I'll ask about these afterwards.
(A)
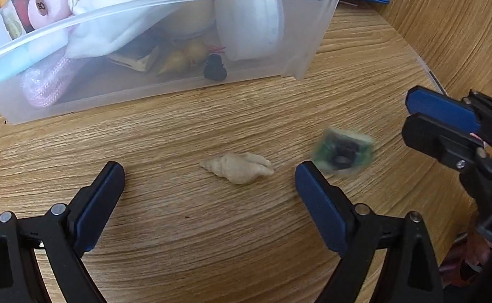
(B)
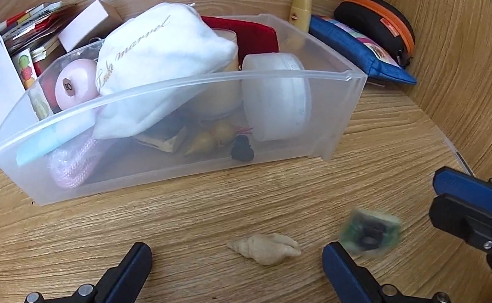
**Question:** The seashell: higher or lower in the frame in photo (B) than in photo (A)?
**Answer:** Lower.

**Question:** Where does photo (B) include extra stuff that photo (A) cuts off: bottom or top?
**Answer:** Top.

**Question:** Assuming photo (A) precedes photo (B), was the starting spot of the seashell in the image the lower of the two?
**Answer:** No.

